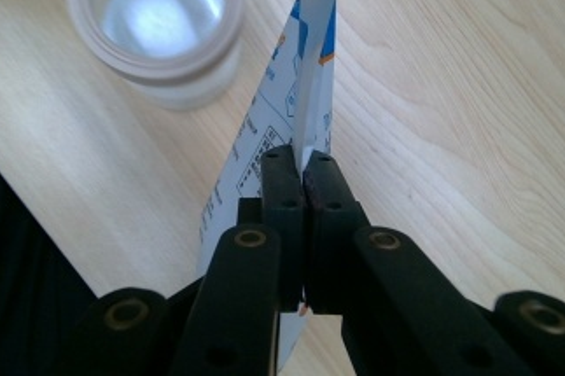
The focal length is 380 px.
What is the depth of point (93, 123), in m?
0.255
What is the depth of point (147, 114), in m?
0.258
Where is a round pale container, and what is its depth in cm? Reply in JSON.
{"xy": [156, 4], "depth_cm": 20.6}
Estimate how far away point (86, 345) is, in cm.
5.1
